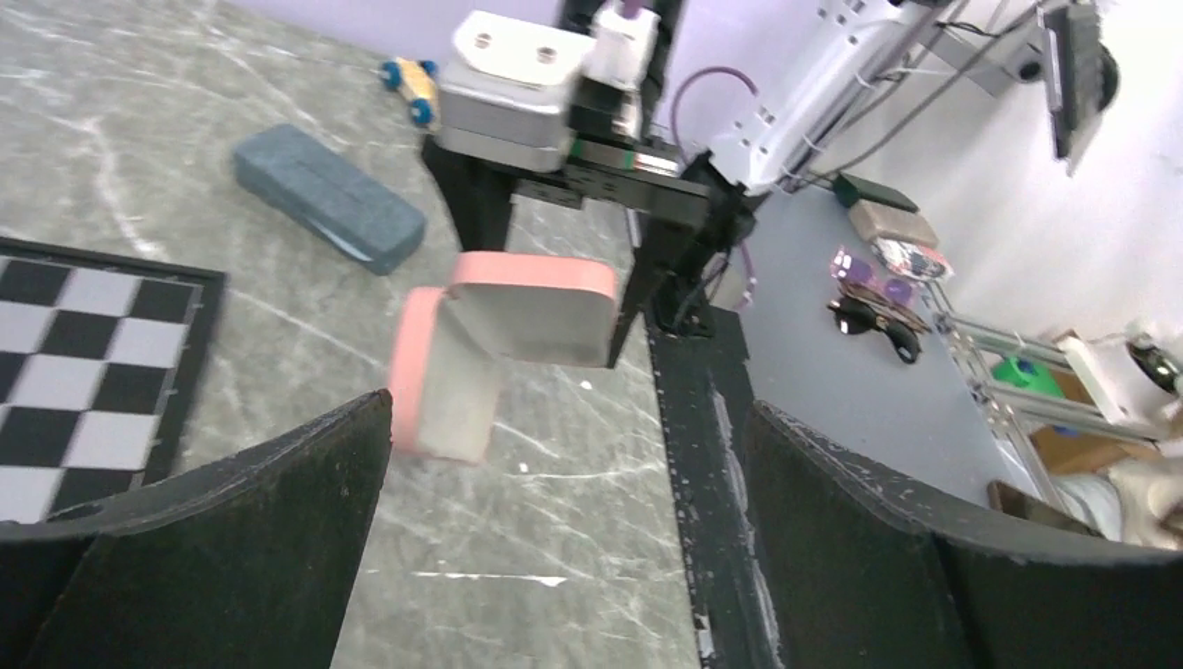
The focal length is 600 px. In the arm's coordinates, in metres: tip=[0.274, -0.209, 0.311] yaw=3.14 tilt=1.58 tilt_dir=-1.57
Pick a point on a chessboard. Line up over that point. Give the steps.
Chessboard: at (109, 317)
Where the gripper would land: (401, 659)
Error right in the image ≈ -0.230 m
Error up in the image ≈ 0.177 m
Image right, in the arm's axes = (cos(yaw), sin(yaw)) = (cos(3.14), sin(3.14)) = (-1.000, 0.002)
Image up, in the arm's axes = (-sin(yaw), cos(yaw)) = (-0.002, -1.000)
Move = error right × image right + error up × image up = -0.230 × (-1.000, 0.002) + 0.177 × (-0.002, -1.000) = (0.230, -0.177) m
Target = tip + move = (0.274, -0.209) + (0.230, -0.177) = (0.504, -0.386) m
Distance to move = √(0.230² + (-0.177)²) = 0.290 m
Lined up already (within 0.02 m)? 0.290 ≥ 0.02, so no
